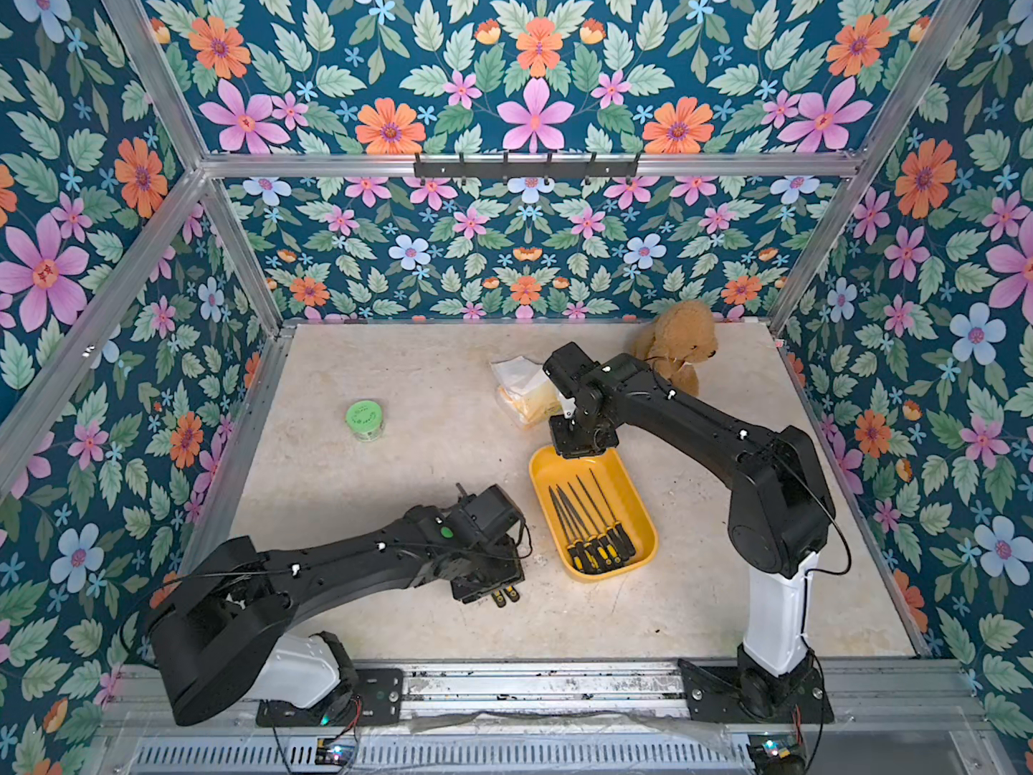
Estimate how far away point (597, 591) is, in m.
0.850
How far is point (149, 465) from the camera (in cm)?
85.5
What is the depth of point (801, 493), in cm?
54.4
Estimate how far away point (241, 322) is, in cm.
115.3
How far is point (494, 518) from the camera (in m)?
0.663
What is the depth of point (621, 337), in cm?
121.8
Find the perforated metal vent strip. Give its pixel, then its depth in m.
(630, 748), 0.716 m
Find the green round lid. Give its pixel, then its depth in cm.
(365, 418), 100.5 cm
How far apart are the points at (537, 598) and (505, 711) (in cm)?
16.4
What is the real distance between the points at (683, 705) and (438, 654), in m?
0.367
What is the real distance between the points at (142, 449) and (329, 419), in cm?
31.9
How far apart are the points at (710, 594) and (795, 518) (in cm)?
38.9
